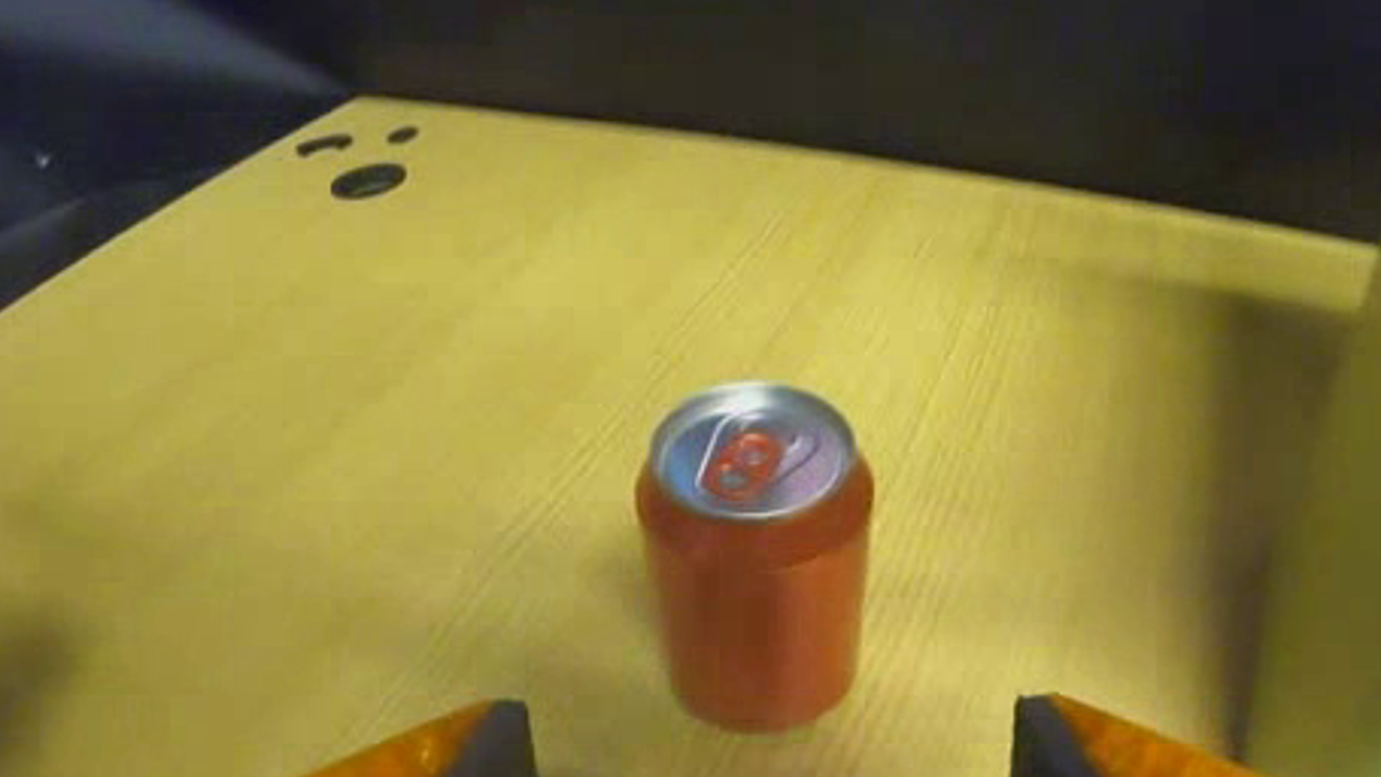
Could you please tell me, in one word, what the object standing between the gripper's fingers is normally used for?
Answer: Drinking
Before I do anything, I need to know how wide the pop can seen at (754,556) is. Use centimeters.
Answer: 5.4
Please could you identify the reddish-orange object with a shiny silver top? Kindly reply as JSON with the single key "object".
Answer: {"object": "drink can"}
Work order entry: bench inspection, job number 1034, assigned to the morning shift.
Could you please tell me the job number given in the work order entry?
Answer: Job number 1034
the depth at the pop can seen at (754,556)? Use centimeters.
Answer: 22.8
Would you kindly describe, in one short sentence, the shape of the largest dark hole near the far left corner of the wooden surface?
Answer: It looks oval from this angle.
